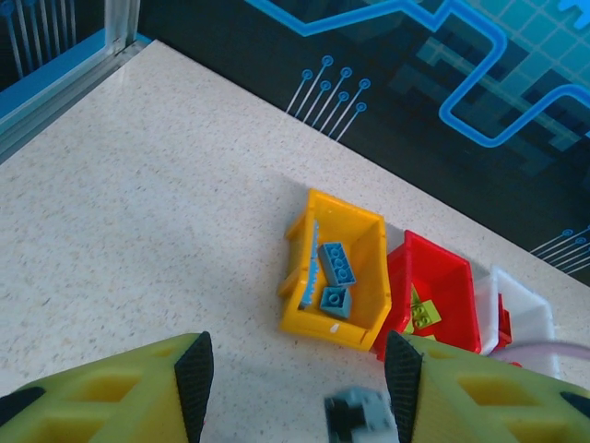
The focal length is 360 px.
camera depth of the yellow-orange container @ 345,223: 51.2 cm
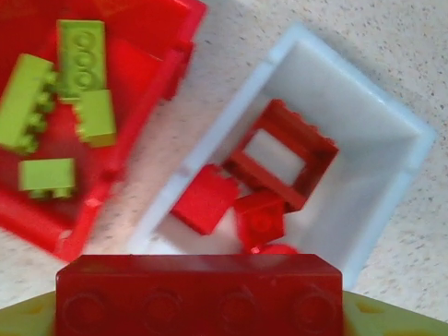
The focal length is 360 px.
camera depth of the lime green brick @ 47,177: 23.2 cm
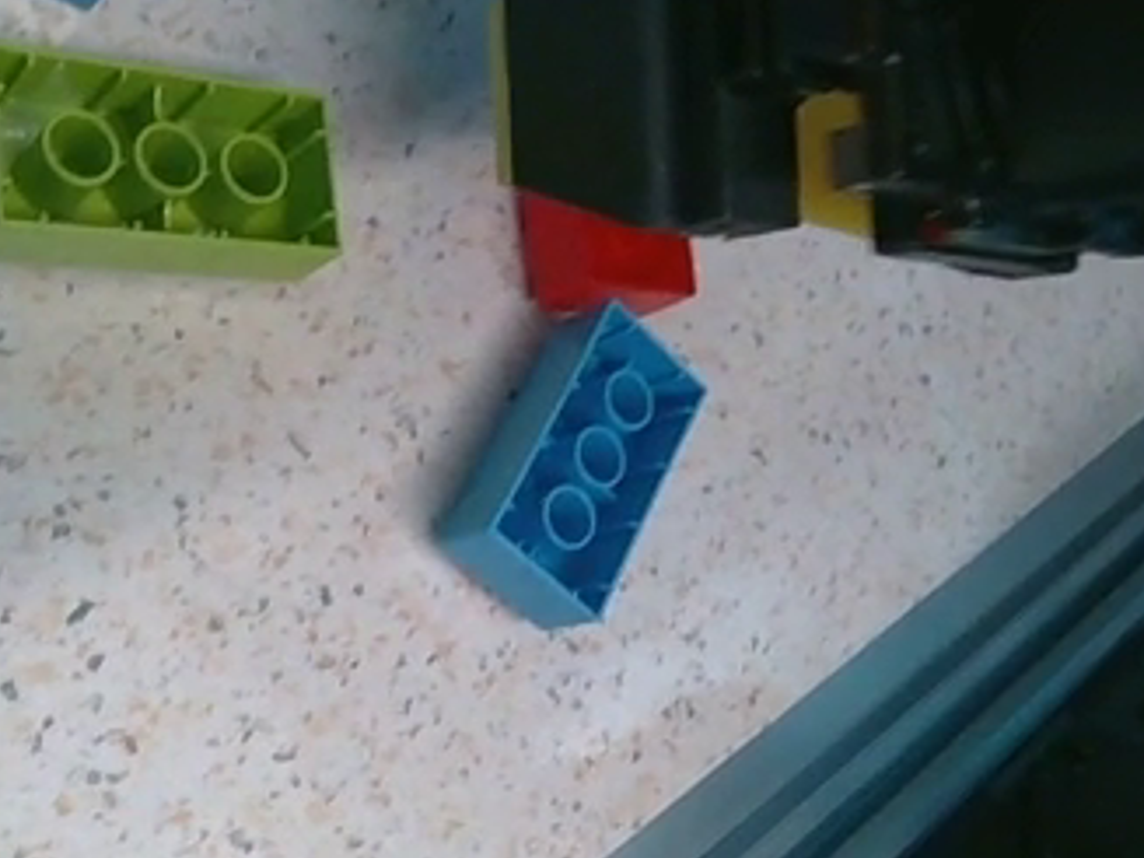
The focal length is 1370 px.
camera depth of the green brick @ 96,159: 23.4 cm
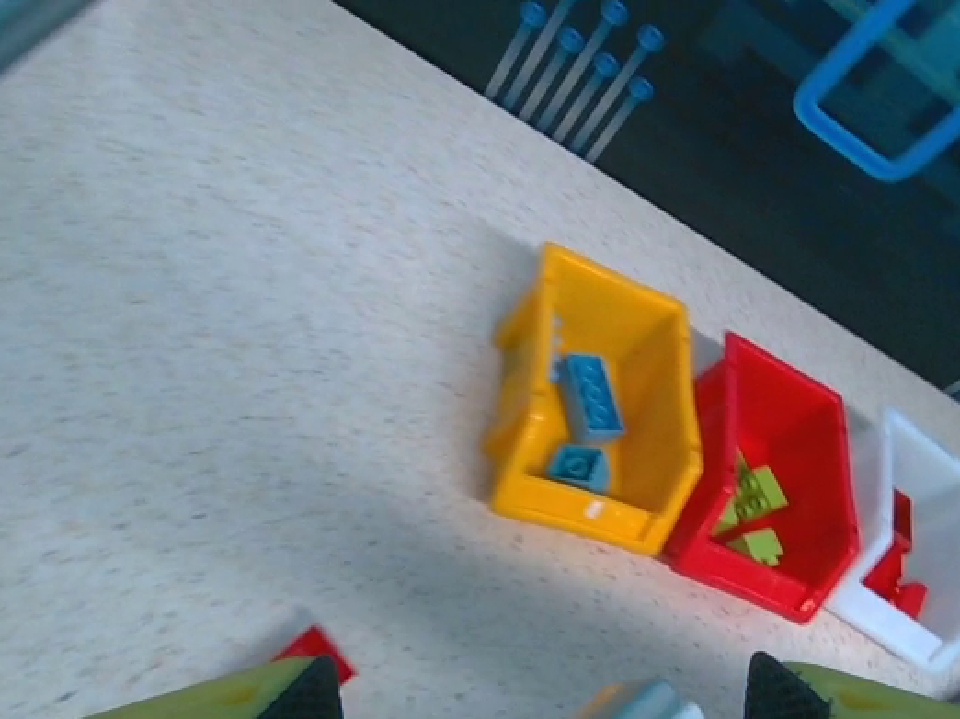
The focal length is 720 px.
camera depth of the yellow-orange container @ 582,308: 51.2 cm
